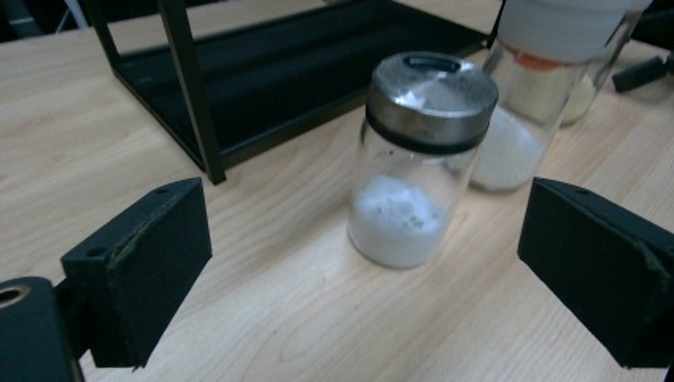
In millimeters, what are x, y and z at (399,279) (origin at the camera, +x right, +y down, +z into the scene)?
(41, 57, 224)

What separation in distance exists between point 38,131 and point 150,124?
9.4cm

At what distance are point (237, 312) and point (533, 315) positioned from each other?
0.180 meters

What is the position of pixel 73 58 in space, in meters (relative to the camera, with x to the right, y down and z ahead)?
(-0.315, -0.159, 0.409)

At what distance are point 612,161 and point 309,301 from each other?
1.023 feet

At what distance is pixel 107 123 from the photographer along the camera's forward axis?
323 mm

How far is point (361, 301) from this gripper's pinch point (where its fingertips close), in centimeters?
11.5

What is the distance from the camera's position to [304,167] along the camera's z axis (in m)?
0.294

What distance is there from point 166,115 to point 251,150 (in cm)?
9.0

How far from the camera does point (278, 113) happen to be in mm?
308

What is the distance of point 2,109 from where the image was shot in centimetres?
32.8

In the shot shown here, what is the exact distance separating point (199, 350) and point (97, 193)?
0.516 ft

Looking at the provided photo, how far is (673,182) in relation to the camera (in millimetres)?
304

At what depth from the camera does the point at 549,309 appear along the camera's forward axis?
21.5 cm

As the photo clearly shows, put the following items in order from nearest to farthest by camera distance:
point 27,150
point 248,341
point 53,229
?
point 248,341, point 53,229, point 27,150

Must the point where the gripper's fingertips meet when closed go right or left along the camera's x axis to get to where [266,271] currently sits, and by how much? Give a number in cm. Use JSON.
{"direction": "left", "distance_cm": 5.5}

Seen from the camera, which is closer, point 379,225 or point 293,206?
point 379,225

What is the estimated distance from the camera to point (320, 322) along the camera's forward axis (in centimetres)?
20.1

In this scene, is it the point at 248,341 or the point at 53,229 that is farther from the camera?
the point at 53,229

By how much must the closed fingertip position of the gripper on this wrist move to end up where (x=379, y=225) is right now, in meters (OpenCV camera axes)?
(0.015, 0.013, 0.092)

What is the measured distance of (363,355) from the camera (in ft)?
0.622

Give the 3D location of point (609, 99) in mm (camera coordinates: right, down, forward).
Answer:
(324, -109, 407)

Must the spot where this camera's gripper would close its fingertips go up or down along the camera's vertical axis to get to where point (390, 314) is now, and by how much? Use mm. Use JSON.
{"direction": "down", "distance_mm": 66}

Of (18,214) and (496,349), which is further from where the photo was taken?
(18,214)

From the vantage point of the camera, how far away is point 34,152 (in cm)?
28.9

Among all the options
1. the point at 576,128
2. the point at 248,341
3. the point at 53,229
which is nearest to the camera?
the point at 248,341

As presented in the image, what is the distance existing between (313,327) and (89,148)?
0.251 meters
